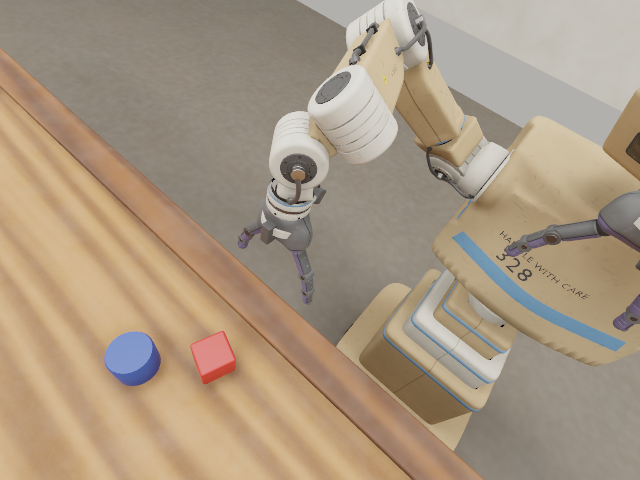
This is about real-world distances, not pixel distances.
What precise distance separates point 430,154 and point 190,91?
83.89 inches

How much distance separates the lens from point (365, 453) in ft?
1.561

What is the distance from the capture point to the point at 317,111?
317 millimetres

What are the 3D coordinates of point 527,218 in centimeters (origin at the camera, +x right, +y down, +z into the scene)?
(37.4, -3.9, 60.0)

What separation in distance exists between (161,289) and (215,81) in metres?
2.273

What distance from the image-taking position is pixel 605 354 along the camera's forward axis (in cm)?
66.0

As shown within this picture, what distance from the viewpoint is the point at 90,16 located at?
258.3 centimetres

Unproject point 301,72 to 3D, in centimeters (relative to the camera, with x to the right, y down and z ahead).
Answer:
(-15.2, -137.7, 274.1)

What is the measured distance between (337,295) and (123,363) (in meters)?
1.186

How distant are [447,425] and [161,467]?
39.51 inches

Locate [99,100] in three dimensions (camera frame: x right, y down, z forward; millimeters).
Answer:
(-1343, -849, 2030)

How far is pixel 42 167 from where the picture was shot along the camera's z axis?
0.654 meters

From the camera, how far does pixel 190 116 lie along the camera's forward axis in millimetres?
2117

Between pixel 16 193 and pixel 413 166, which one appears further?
pixel 413 166

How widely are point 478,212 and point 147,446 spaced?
0.676 m

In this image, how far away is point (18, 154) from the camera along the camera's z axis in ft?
2.168

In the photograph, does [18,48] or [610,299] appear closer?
[610,299]

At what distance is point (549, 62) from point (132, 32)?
4316 mm

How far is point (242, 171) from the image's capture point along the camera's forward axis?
1.921m

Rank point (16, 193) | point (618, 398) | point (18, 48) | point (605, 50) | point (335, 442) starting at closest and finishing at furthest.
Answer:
point (335, 442) → point (16, 193) → point (618, 398) → point (18, 48) → point (605, 50)

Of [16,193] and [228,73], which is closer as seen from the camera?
[16,193]

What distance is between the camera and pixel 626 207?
1.097 ft

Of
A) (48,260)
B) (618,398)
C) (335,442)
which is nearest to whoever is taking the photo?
(335,442)
